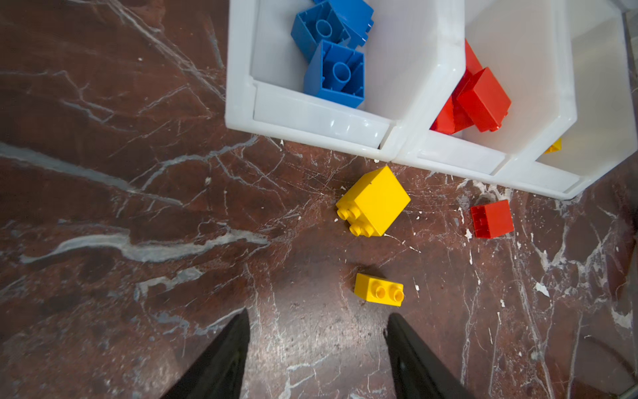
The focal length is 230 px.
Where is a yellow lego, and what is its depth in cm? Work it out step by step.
Location: (373, 202)
Endpoints: (349, 229), (397, 180)
Size in pixels = √((397 - 349)² + (229 - 180)²) = 69 px
True size ≈ 5.1 cm
Depth = focal length × true size / size in pixels = 230 × 5.1 / 69 = 17.0 cm
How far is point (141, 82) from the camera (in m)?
0.14
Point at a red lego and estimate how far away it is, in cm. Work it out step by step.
Location: (492, 215)
Endpoints: (474, 224), (511, 216)
Size in pixels = √((511 - 474)² + (224 - 216)²) = 38 px
True size ≈ 4.1 cm
Depth = focal length × true size / size in pixels = 230 × 4.1 / 38 = 24.8 cm
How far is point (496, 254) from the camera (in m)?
0.24
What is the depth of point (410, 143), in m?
0.16
